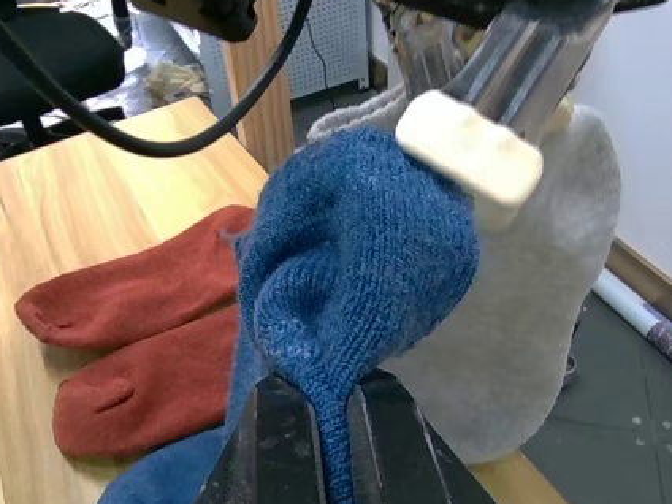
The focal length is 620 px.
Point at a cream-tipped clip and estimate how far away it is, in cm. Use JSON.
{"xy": [471, 146], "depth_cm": 10.2}
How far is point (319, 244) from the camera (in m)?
0.10
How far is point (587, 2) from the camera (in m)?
0.10
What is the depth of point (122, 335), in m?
0.38
